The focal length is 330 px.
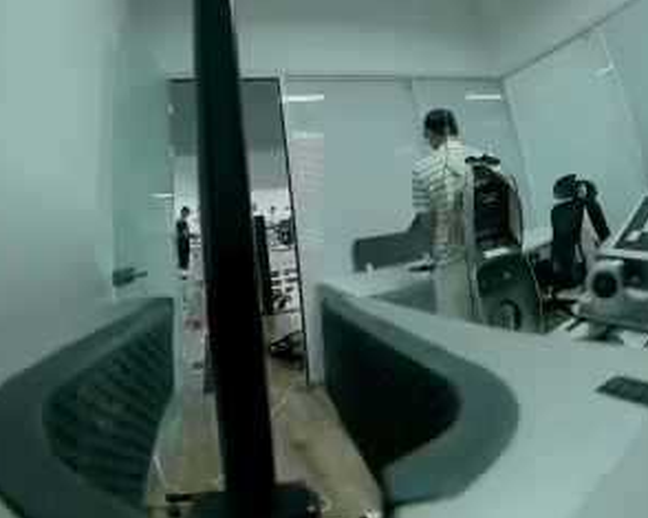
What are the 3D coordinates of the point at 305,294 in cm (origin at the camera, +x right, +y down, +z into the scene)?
(-12.4, 24.1, 236.1)

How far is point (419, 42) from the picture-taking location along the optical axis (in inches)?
96.33

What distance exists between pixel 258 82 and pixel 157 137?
852 millimetres

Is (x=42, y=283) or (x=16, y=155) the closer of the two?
(x=16, y=155)

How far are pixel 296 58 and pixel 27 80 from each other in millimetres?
1977

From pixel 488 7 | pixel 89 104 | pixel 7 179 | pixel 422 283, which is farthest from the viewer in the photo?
pixel 488 7

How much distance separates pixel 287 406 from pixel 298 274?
85.1cm

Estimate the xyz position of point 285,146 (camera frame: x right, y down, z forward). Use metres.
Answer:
(-0.251, -0.754, 2.175)

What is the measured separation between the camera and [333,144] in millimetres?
2293

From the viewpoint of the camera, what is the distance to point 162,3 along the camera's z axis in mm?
1702

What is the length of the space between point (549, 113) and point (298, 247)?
245.2 centimetres

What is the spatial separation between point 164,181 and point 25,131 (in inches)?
55.48

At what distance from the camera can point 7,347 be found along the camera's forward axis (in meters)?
0.534

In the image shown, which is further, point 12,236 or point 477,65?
point 477,65

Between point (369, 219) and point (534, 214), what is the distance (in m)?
1.746

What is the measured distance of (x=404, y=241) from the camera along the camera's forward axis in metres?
2.547

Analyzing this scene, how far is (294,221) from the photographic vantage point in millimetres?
2269

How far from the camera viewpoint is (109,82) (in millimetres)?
1174

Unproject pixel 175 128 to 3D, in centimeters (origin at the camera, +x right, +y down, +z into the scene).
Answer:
(-101.8, -85.3, 200.3)

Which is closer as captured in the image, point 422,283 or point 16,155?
point 16,155

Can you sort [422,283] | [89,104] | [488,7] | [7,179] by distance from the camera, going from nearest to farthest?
1. [7,179]
2. [89,104]
3. [422,283]
4. [488,7]

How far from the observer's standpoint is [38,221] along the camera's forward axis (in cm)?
66.5

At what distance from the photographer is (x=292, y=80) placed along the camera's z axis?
2.124 metres
